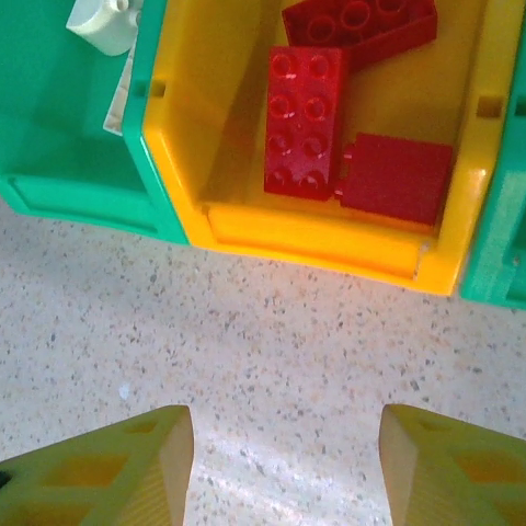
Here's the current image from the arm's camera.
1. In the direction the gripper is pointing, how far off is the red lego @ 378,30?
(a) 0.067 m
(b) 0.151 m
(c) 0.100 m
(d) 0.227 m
b
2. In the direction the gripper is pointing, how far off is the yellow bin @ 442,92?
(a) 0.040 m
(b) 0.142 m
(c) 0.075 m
b
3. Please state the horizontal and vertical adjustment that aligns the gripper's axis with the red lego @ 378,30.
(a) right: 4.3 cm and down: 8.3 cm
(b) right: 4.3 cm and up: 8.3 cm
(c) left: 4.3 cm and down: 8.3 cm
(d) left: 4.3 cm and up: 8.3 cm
b
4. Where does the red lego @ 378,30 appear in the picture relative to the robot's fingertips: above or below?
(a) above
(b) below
a
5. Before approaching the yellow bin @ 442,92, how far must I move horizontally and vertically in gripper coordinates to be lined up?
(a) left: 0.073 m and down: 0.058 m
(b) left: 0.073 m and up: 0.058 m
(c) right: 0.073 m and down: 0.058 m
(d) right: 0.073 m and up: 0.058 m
d
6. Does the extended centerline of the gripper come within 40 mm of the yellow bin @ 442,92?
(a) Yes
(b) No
b
